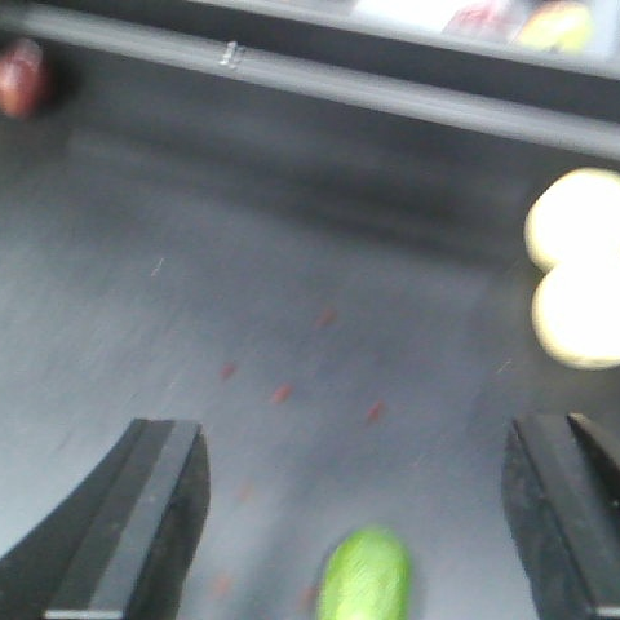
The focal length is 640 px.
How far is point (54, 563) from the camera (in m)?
0.081
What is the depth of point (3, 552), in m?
0.409
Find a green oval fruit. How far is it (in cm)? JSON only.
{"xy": [364, 587], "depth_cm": 36.3}
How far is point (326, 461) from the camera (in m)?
0.457
